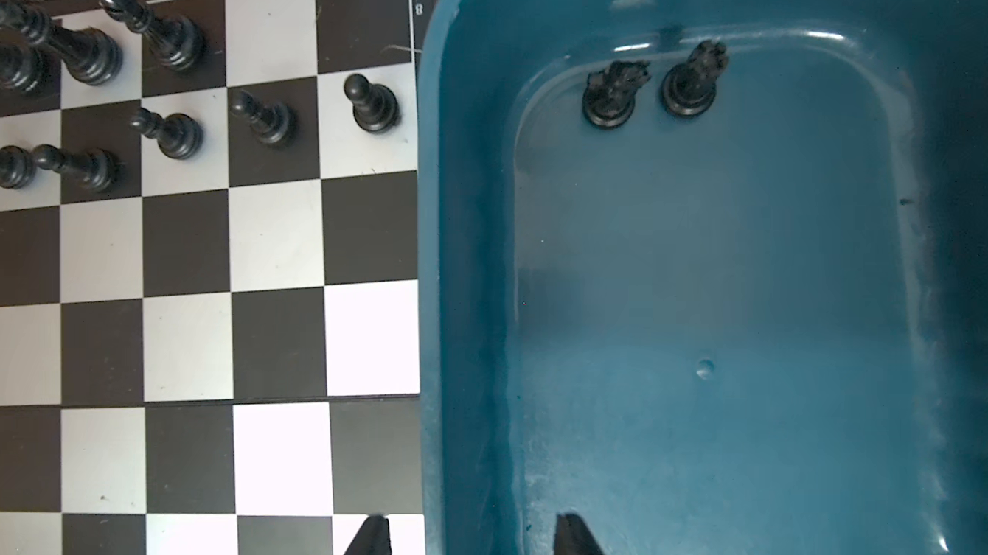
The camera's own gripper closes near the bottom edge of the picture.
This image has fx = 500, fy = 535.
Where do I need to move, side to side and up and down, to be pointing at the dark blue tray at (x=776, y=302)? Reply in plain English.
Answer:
In the wrist camera view, aligning the jaws with the dark blue tray at (x=776, y=302) takes a move of 10.4 cm to the right and 0.0 cm up.
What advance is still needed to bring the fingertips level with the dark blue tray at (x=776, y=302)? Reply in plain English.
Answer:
The gripper's remaining advance to be level with the dark blue tray at (x=776, y=302) is 7.9 cm.
